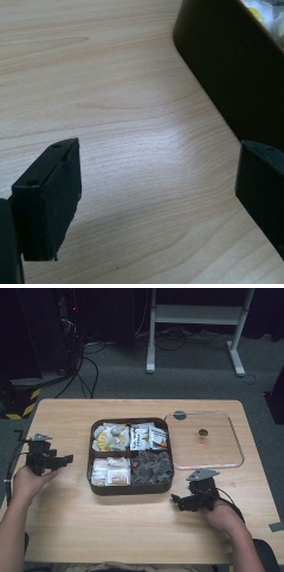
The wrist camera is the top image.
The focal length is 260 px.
| estimated 3D distance, the point at (39, 58) to the tray wall at pixel (249, 83) | 5.4 inches |
| distance the point at (270, 29) to the point at (247, 153) | 5.2 inches |
| distance camera to the point at (138, 251) | 5.2 inches |
| distance the point at (3, 193) to the point at (138, 251) | 3.1 inches |
| lens-to-point at (256, 206) distance | 3.4 inches |
| the tray wall at pixel (249, 83) z-depth | 6.0 inches |
| depth of the point at (3, 193) | 5.2 inches |
| the point at (39, 58) camera range | 7.0 inches |
